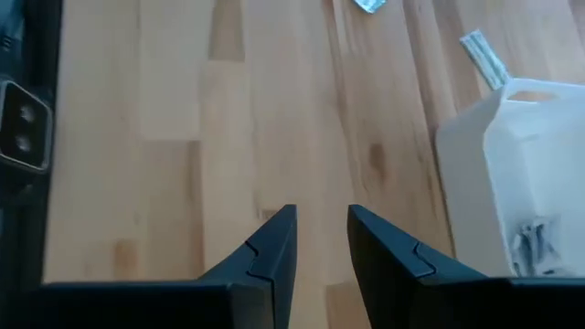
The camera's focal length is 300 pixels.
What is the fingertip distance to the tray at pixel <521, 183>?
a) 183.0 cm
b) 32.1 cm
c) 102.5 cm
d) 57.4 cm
b
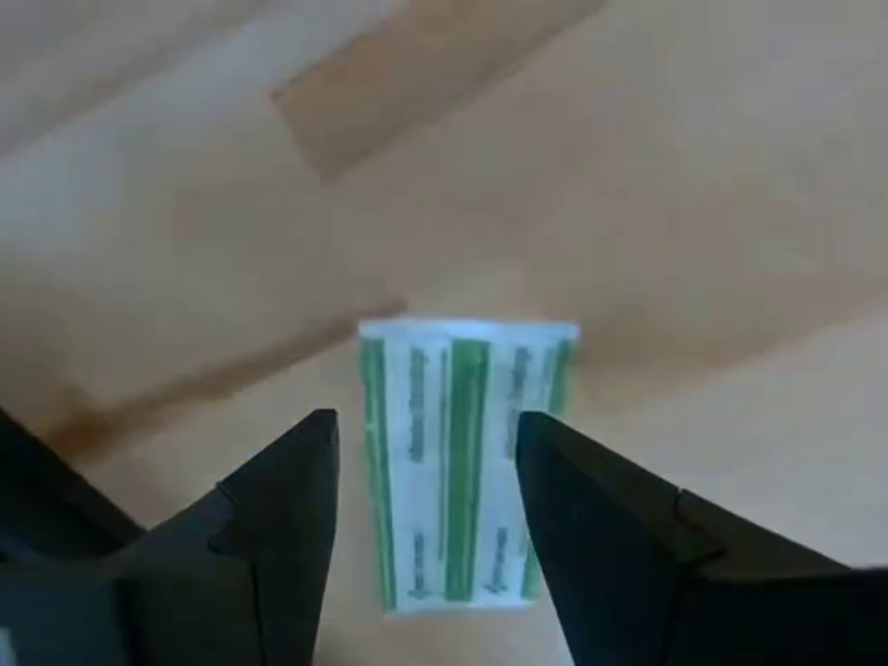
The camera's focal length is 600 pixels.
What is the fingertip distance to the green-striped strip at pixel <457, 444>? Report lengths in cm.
2.8 cm
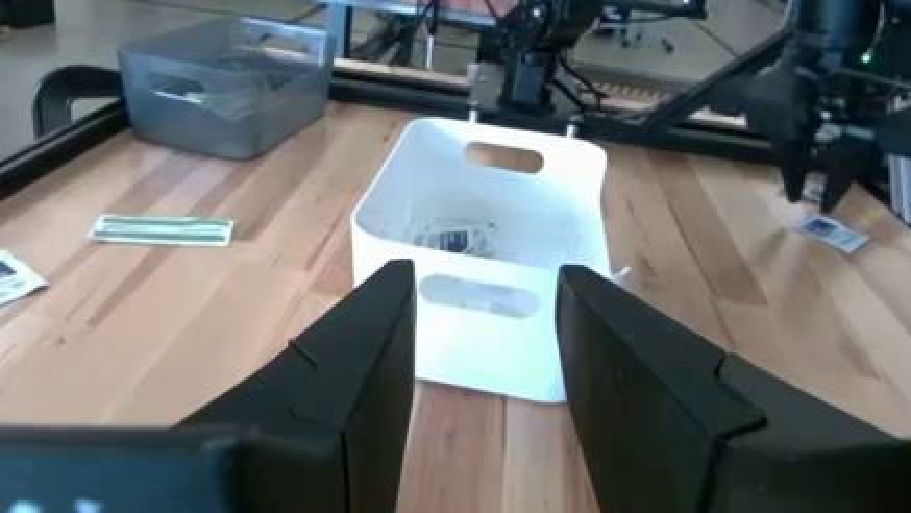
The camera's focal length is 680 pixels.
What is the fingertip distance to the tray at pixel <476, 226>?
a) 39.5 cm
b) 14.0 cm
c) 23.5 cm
a
